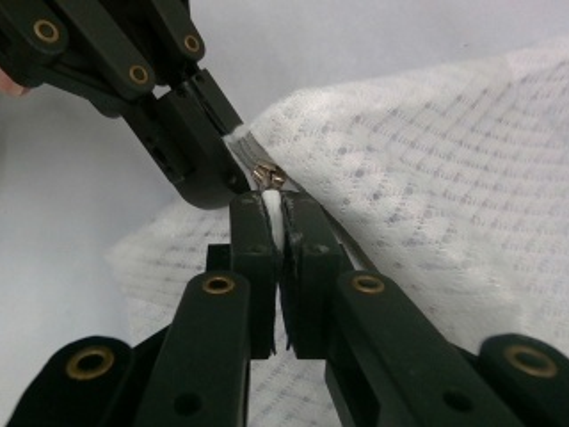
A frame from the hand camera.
What's the additional depth of the spot at pixel (79,201) compared with the spot at pixel (280,123)? Answer: 84 mm
Checking: how far is the spot at pixel (454,25) from the spot at pixel (420,70)? Answer: 32 mm
dist the spot at pixel (192,328) to the small metal slider located at (267,175)? Answer: 50 mm
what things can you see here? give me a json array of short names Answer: ["black gripper", "white mesh fabric", "zipper", "metal zipper slider", "pale surface"]
How far back from the lens is the spot at pixel (354,41)? Answer: 193 mm
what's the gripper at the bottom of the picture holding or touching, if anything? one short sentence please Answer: it's pinching something white right by the zipper slider.
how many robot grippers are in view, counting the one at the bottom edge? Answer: two
